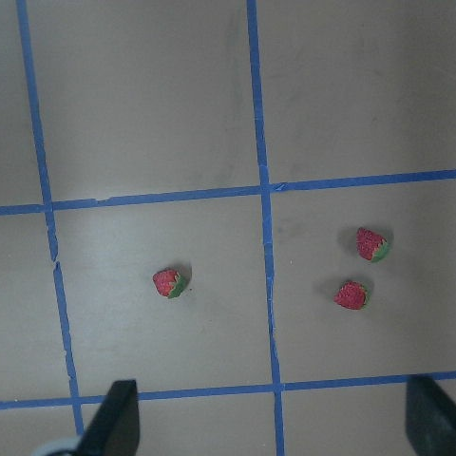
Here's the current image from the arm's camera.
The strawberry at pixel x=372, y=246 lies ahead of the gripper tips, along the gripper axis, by 0.312 m.
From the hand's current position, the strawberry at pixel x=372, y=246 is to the right.
